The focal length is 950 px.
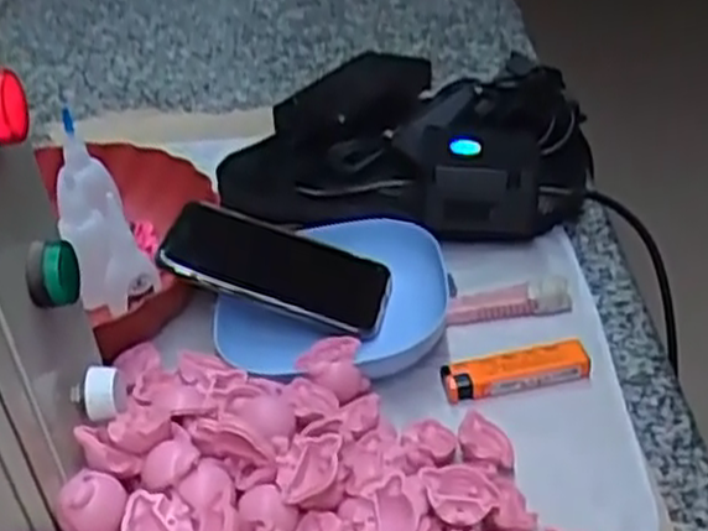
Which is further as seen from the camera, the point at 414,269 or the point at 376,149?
the point at 376,149

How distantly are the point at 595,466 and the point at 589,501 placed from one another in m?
0.027

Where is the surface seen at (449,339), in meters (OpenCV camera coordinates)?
(0.057, 0.045, 0.566)

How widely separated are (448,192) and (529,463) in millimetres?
205

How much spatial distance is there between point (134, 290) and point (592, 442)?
295mm

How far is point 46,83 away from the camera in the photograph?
1011mm

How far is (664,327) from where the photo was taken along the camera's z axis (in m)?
0.559

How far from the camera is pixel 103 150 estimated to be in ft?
2.360

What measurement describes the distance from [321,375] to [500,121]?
301 mm

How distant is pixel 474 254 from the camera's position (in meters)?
0.622

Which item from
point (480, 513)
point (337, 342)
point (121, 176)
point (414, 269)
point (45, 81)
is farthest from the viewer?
point (45, 81)

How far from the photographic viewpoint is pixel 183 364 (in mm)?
525

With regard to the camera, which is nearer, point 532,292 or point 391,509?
point 391,509

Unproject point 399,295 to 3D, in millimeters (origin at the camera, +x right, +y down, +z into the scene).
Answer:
(28, 18, 582)

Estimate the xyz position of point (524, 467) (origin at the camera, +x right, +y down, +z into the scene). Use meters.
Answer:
(0.085, 0.101, 0.470)

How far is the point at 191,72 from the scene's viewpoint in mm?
998

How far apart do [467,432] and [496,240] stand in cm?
19.1

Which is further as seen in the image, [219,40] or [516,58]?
[219,40]

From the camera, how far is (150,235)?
2.274ft

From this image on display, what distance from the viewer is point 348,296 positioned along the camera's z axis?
2.073 ft

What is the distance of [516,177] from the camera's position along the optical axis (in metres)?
0.621

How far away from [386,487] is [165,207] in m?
0.367

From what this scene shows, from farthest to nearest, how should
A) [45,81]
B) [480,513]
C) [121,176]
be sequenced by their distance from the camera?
1. [45,81]
2. [121,176]
3. [480,513]
